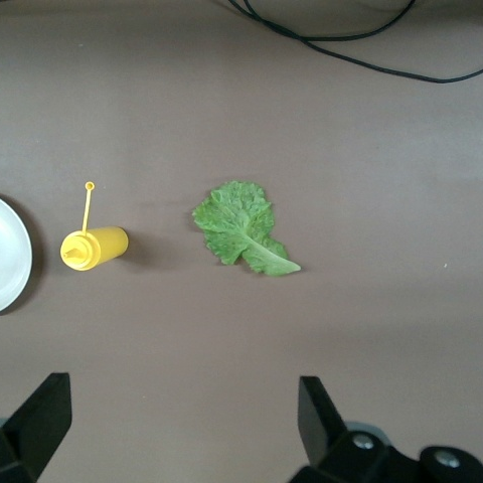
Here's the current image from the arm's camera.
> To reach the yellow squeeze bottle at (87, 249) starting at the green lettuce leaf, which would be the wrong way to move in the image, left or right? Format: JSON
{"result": "right"}
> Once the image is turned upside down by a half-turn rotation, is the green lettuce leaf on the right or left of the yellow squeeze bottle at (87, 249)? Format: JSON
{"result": "left"}
